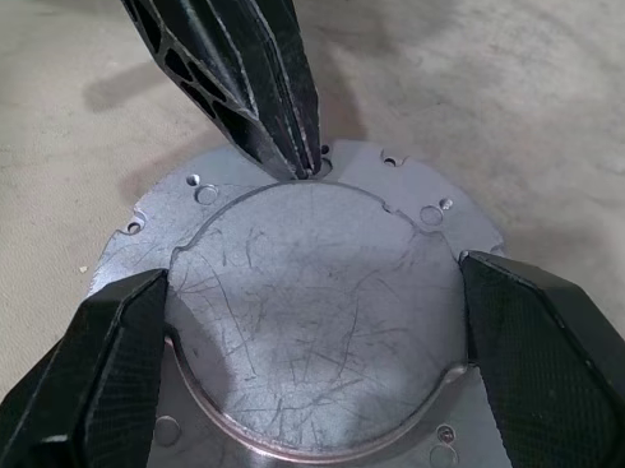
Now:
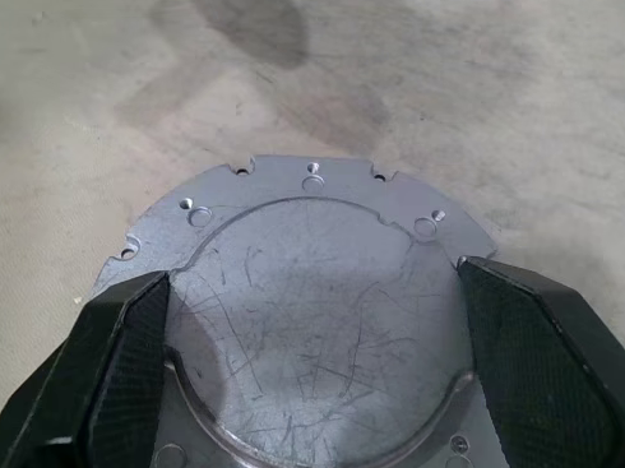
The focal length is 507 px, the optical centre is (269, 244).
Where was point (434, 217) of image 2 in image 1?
[441, 205]
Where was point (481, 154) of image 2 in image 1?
[497, 143]
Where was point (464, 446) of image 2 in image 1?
[450, 436]
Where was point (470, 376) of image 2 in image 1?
[461, 369]
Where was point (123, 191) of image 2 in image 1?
[132, 162]
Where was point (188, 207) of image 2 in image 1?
[195, 183]
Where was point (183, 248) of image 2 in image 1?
[187, 225]
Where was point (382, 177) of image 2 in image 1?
[392, 162]
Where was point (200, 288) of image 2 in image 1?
[201, 268]
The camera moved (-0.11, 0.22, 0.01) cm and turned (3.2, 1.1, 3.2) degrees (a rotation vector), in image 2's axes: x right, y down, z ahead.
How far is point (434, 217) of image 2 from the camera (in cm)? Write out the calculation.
In image 1: (441, 205)
Lens distortion: small
With the camera's turn undone = (441, 205) rotated by (-3.2, -1.1, -3.2) degrees = (428, 224)
Disparity in y = 224 - 217 = 7 px, too small to triangulate
Depth ≈ 11.2 cm
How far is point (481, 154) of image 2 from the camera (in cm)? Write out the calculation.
In image 1: (497, 143)
Lens distortion: small
With the camera's turn undone = (497, 143) rotated by (-3.2, -1.1, -3.2) degrees = (478, 161)
Disparity in y = 161 - 154 = 7 px, too small to triangulate
Depth ≈ 17.0 cm
